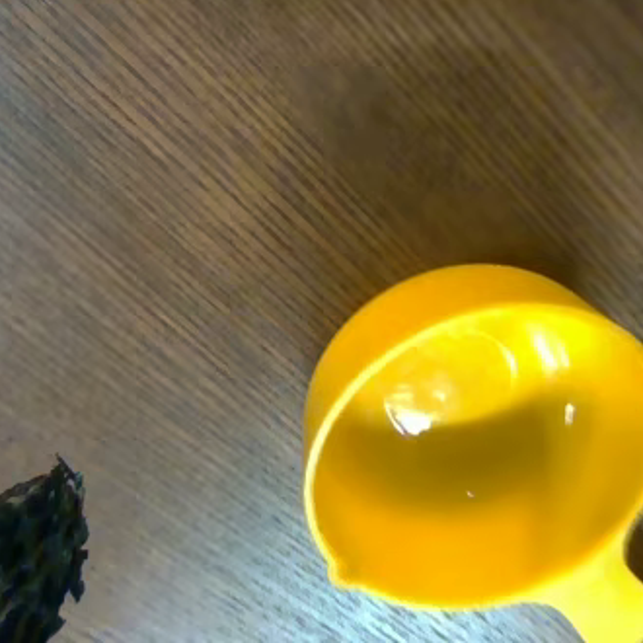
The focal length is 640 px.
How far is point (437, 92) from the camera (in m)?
0.119
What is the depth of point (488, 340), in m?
0.129
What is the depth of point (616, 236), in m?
0.130
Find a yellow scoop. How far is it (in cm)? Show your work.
Position in the image: (488, 412)
Edges: (493, 265), (493, 605)
Size in the image = 605 − 265 = 340 px
Physical size ≈ 6.7 cm
Depth = focal length × physical size / size in the image = 640 × 6.7 / 340 = 12.6 cm
